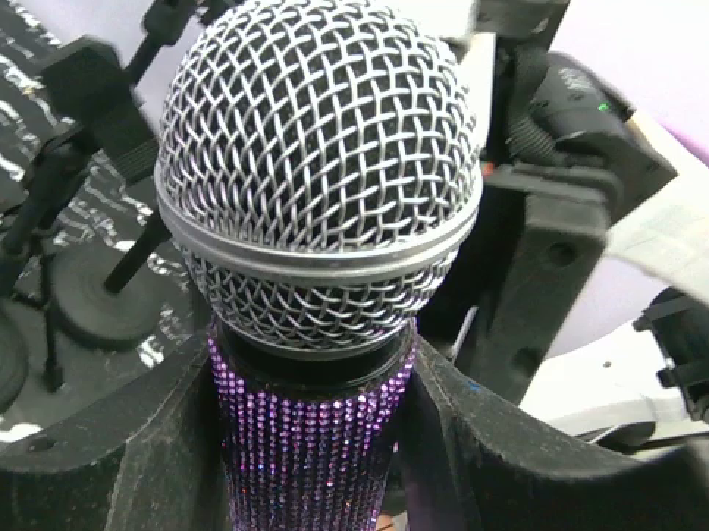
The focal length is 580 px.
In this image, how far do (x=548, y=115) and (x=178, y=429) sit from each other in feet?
0.647

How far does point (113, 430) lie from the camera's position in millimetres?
78

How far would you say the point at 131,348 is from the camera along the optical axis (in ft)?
1.676

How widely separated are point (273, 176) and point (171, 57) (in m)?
0.690

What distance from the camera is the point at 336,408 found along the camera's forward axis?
3.75 inches

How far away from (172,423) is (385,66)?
5.7 cm

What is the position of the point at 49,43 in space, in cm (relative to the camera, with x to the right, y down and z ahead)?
(-36.9, -26.9, 66.8)

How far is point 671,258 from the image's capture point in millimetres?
314

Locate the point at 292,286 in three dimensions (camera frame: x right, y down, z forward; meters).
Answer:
(-0.008, 0.003, 0.078)

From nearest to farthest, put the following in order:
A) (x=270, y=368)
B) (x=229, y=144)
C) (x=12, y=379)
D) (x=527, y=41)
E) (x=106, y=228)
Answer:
1. (x=229, y=144)
2. (x=270, y=368)
3. (x=527, y=41)
4. (x=12, y=379)
5. (x=106, y=228)

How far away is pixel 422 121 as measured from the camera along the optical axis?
77 mm

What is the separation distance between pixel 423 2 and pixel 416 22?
3.8cm

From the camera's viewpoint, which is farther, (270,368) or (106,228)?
(106,228)

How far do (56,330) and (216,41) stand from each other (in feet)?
1.524

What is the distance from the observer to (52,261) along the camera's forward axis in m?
0.490

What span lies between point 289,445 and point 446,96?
0.201 feet

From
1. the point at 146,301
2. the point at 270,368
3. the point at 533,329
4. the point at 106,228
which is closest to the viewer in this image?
the point at 270,368

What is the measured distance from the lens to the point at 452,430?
0.084m

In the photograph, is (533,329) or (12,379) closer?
(533,329)

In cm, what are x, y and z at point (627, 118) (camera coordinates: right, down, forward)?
(11.9, -6.5, 25.9)

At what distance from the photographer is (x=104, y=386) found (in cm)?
47.1

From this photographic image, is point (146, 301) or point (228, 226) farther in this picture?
point (146, 301)

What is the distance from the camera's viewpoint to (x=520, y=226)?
0.508 feet
